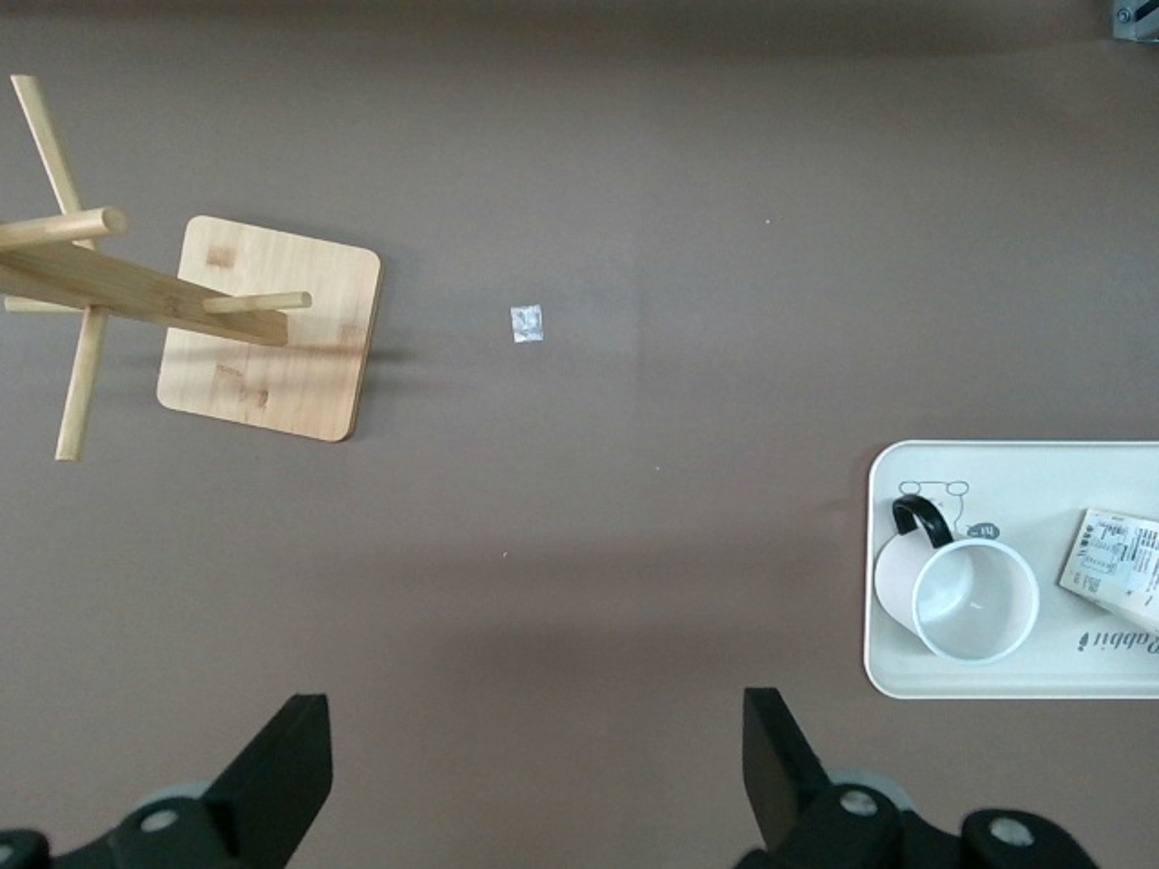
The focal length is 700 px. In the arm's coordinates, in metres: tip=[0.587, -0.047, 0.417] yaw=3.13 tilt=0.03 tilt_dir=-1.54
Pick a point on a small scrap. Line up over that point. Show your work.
Small scrap: pixel (526, 321)
Where the gripper would land: (574, 487)
Offset right in the image ≈ -0.038 m
Offset up in the image ≈ 0.139 m
Image right, in the arm's axes = (cos(yaw), sin(yaw)) = (cos(3.13), sin(3.13)) = (-1.000, 0.012)
Image up, in the arm's axes = (-sin(yaw), cos(yaw)) = (-0.012, -1.000)
Move = offset right · image right + offset up · image up = -0.038 · (-1.000, 0.012) + 0.139 · (-0.012, -1.000) = (0.036, -0.139) m
Goal = tip + move = (0.587, -0.047) + (0.036, -0.139) = (0.623, -0.186) m
Length of the move = √(0.036² + (-0.139)²) = 0.144 m
Already lined up (within 0.02 m)? 0.144 ≥ 0.02, so no
